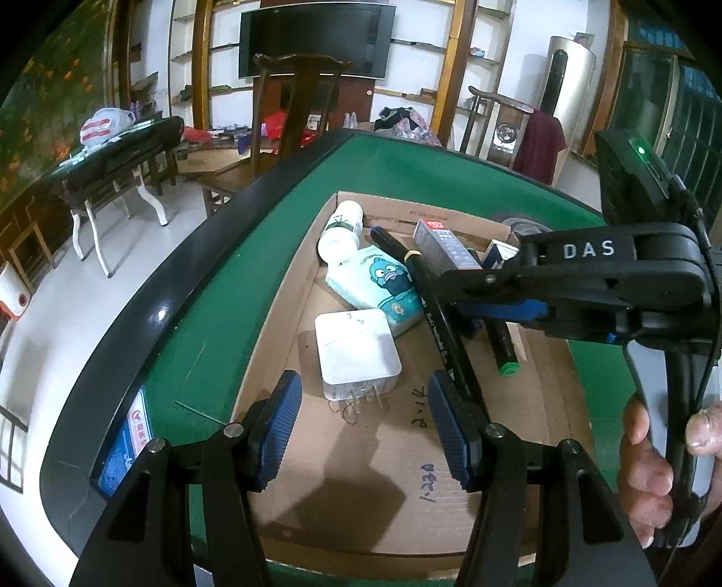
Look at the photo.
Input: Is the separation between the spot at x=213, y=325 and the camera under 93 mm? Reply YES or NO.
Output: NO
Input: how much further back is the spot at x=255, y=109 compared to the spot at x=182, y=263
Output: 398 mm
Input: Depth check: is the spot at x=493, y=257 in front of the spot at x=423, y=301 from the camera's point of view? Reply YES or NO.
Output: NO
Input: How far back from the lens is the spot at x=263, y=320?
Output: 186 mm
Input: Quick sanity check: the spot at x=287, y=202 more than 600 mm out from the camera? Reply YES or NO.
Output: NO
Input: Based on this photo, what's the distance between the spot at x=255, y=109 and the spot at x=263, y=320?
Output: 756 mm
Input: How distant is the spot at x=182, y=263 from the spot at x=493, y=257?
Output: 281 mm
